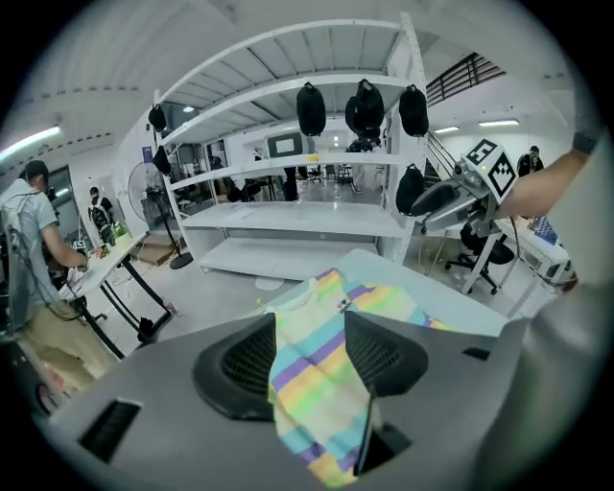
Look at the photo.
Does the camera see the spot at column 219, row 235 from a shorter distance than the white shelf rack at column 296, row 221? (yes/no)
no

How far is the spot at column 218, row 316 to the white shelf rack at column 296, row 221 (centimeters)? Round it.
100 cm

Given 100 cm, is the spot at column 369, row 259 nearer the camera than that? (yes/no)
yes

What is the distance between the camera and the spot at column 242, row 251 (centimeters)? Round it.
153 cm

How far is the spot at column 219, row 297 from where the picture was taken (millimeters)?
1174 mm

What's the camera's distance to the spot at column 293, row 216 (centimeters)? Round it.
105 cm

